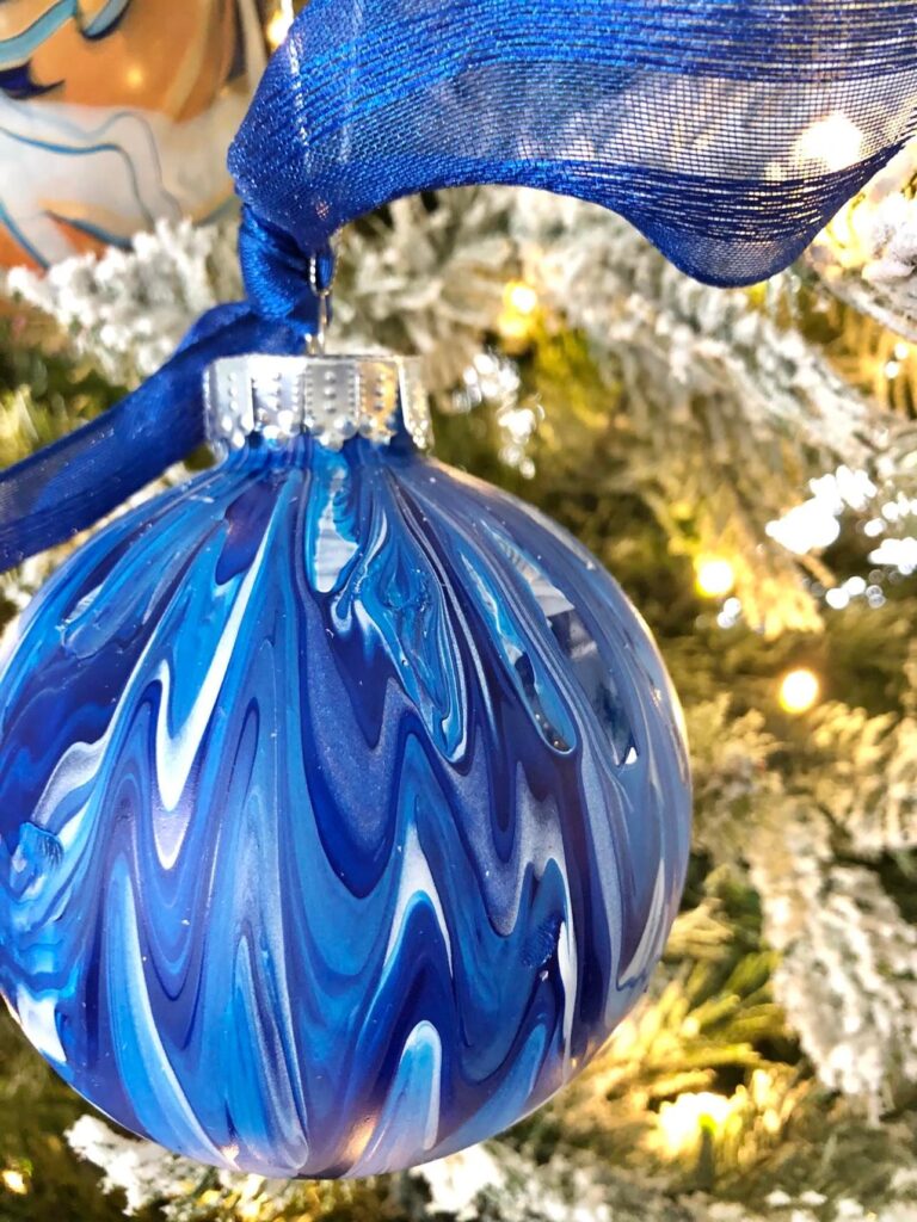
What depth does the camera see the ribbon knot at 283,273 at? Roughly 16.7 cm
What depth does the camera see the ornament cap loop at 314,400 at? Roughly 16.5 cm
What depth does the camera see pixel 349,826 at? Roughly 14.1 cm
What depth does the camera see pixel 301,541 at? Roughly 15.3 cm
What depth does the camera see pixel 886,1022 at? Roughly 22.7 cm
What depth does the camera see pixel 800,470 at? Roughly 23.0 cm
